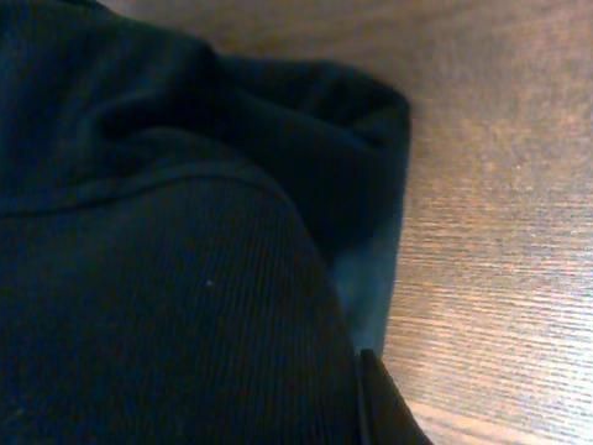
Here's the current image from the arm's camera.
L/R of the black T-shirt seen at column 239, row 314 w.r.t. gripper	left
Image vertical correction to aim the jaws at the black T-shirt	up
